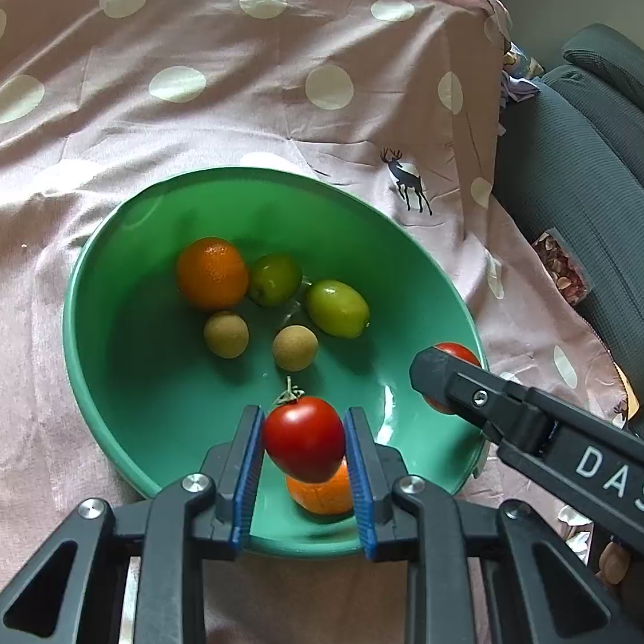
The red cherry tomato at 302,434 measures 26 mm across.
The green bowl sits 171 mm from the camera.
